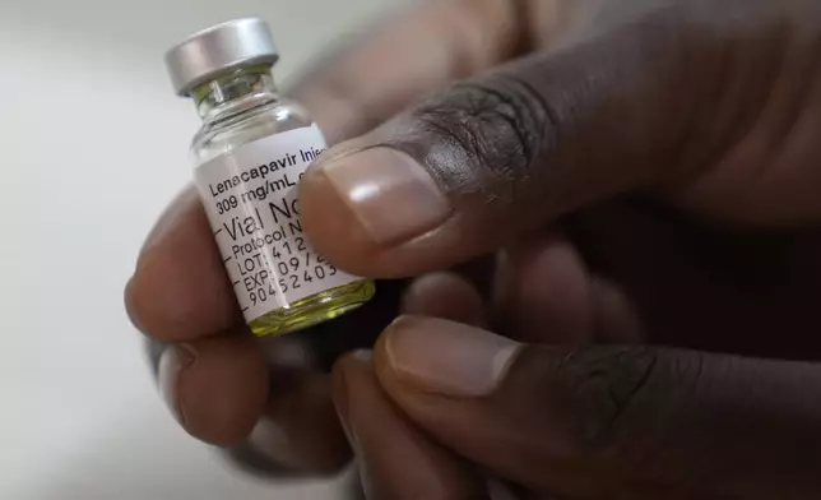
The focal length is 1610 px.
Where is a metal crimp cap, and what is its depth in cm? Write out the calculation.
Pixel: (219, 52)
Endpoints: (168, 72), (270, 35)
Span in the image = sqrt((270 - 168)^2 + (72 - 35)^2) = 109 px
True span ≈ 1.3 cm
Depth = focal length * true span / span in the image = 1610 * 1.3 / 109 = 19.2 cm
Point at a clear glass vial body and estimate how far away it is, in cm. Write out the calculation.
Pixel: (247, 124)
Endpoints: (227, 75), (316, 323)
Span in the image = sqrt((316 - 227)^2 + (323 - 75)^2) = 263 px
True span ≈ 3.1 cm
Depth = focal length * true span / span in the image = 1610 * 3.1 / 263 = 19.0 cm
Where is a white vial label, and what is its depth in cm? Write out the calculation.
Pixel: (267, 222)
Endpoints: (254, 143), (279, 306)
Span in the image = sqrt((279 - 254)^2 + (306 - 143)^2) = 165 px
True span ≈ 1.9 cm
Depth = focal length * true span / span in the image = 1610 * 1.9 / 165 = 18.5 cm
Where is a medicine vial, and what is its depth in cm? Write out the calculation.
Pixel: (258, 179)
Endpoints: (214, 26), (301, 327)
Span in the image = sqrt((301 - 214)^2 + (327 - 26)^2) = 313 px
True span ≈ 3.6 cm
Depth = focal length * true span / span in the image = 1610 * 3.6 / 313 = 18.5 cm
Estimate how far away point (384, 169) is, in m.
0.174
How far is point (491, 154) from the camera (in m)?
0.179
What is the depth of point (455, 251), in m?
0.182
